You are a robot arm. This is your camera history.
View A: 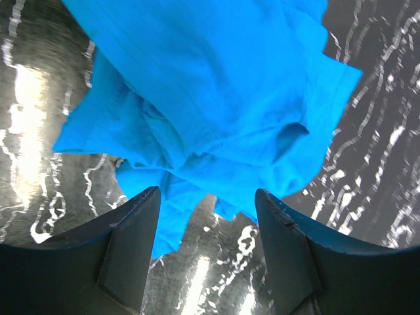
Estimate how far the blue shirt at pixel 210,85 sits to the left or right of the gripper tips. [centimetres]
0.1 to the right

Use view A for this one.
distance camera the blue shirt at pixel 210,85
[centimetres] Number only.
15.7

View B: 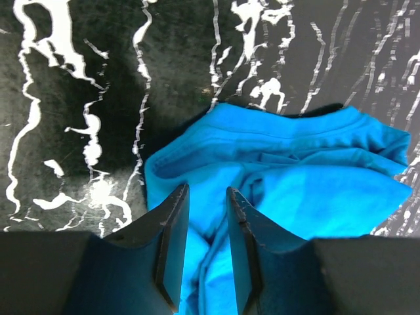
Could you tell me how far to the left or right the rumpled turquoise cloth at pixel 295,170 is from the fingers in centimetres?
6.3 to the right

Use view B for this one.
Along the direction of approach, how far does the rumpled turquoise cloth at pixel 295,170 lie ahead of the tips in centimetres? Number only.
3.3

